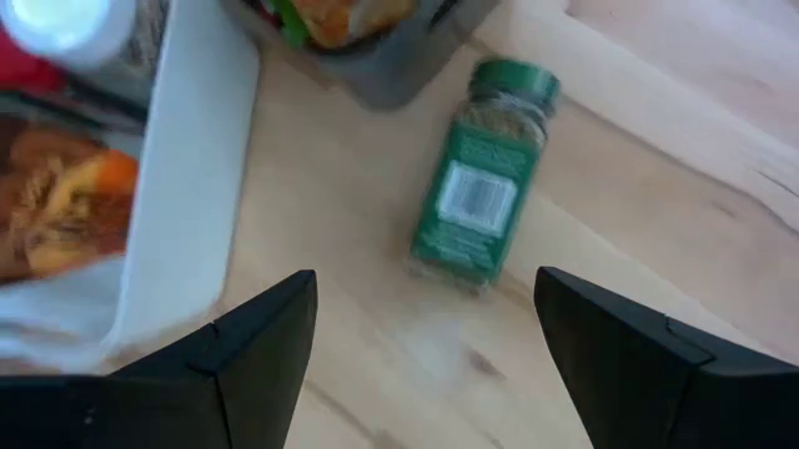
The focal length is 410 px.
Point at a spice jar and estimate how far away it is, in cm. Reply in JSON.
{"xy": [497, 131], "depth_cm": 18.0}
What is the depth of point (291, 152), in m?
0.243
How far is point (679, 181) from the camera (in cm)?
20.4
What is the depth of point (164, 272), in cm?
18.2
